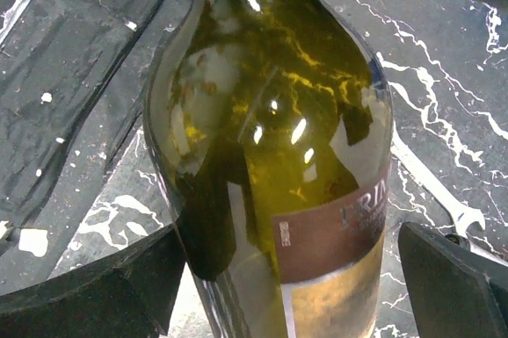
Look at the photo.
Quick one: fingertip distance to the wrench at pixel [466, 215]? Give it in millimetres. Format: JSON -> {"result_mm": 278}
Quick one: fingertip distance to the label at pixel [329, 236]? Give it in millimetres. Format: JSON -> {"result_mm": 49}
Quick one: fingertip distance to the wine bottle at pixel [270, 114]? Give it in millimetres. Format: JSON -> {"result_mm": 73}
